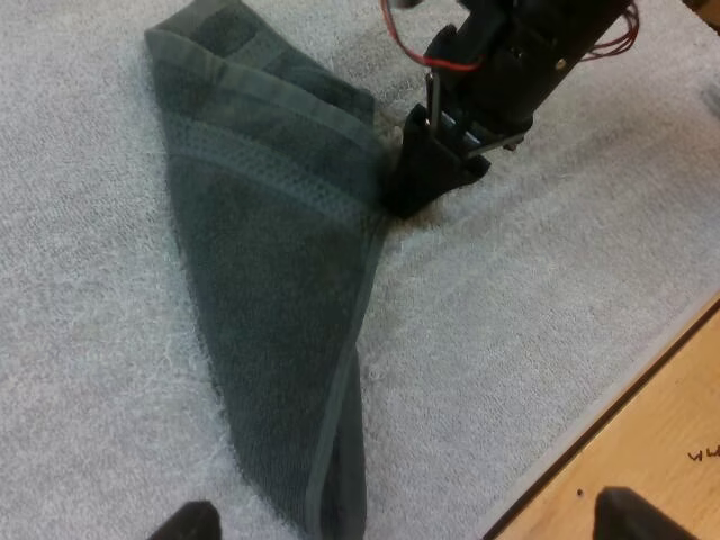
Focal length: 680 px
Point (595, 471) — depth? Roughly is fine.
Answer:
360 mm
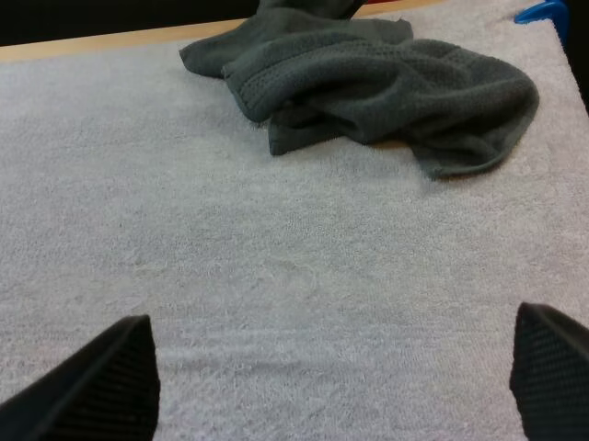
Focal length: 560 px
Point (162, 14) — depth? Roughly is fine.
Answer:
766 mm
